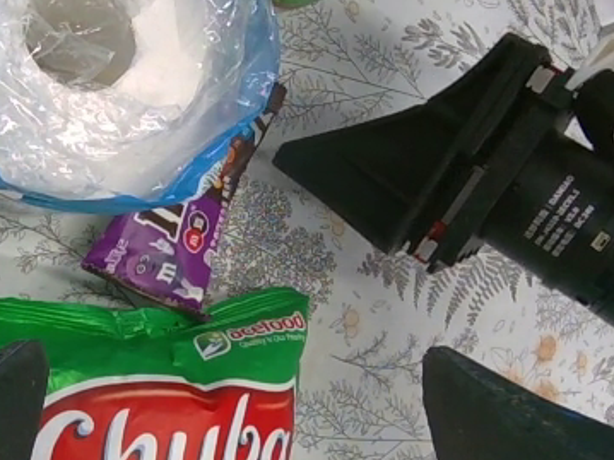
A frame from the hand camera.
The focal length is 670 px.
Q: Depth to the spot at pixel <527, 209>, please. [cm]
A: That's 28.3 cm.
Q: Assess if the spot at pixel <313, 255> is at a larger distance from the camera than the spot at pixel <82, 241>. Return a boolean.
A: true
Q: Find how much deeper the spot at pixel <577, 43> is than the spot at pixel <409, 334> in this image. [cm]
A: Estimated 9.2 cm.
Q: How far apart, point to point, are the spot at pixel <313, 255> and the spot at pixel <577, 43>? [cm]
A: Roughly 27.4 cm.
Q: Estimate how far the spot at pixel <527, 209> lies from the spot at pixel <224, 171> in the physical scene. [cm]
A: Just about 13.6 cm.
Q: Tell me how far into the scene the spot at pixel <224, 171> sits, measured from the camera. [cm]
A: The depth is 32.4 cm.
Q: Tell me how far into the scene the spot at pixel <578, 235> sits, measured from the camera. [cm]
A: 27.7 cm, roughly.
